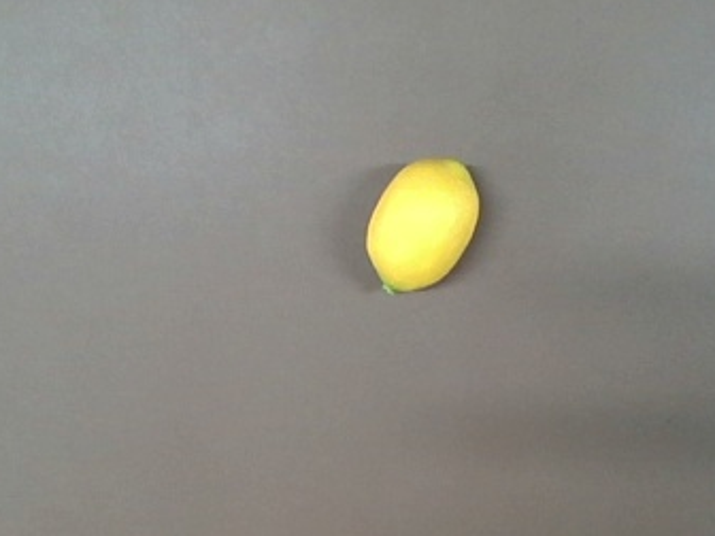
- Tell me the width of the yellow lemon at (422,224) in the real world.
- about 6.6 centimeters
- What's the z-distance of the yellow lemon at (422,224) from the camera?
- about 50.5 centimeters
